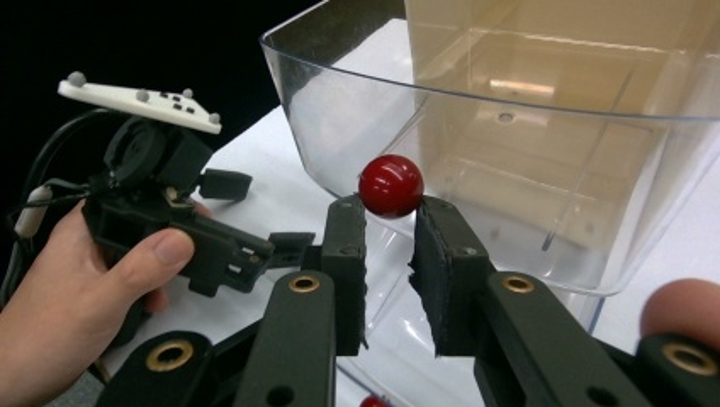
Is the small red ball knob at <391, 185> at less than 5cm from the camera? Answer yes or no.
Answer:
No
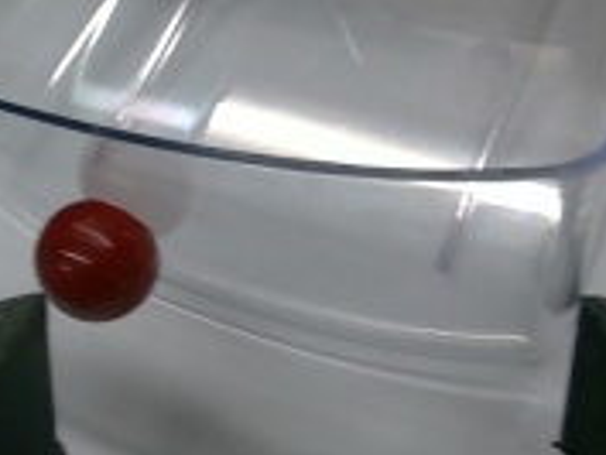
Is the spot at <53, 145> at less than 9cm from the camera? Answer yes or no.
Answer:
No
